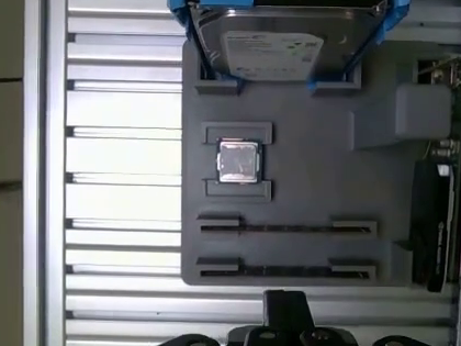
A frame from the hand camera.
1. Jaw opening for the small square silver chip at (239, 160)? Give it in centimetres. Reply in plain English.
In reality, the small square silver chip at (239, 160) is 3.5 centimetres wide.
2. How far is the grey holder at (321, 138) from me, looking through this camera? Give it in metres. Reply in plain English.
The distance from the camera to the grey holder at (321, 138) is 0.361 metres.
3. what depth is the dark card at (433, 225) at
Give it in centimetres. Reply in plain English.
From where the picture was taken, the dark card at (433, 225) is about 30.0 centimetres away.
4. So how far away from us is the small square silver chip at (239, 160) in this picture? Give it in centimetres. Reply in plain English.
In this image, the depth of the small square silver chip at (239, 160) is roughly 35.0 centimetres.
